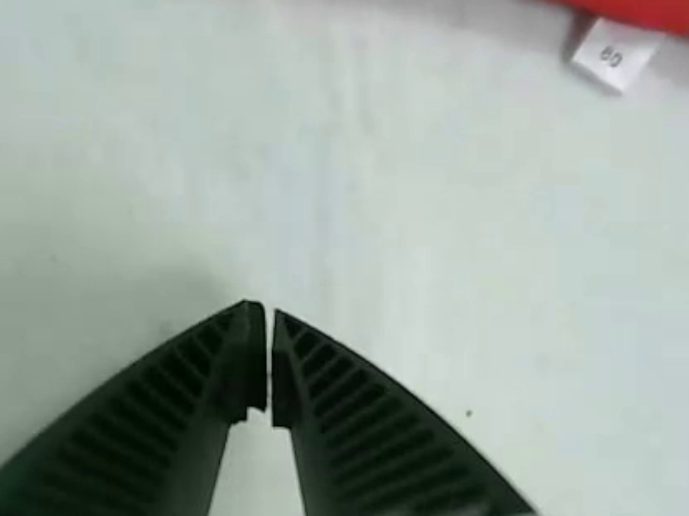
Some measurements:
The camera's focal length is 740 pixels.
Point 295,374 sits 0.110 metres from the camera.
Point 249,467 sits 0.132 metres from the camera.
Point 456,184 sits 0.142 metres from the camera.
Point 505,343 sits 0.145 metres from the camera.
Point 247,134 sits 0.133 metres from the camera.
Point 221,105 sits 0.132 metres from the camera.
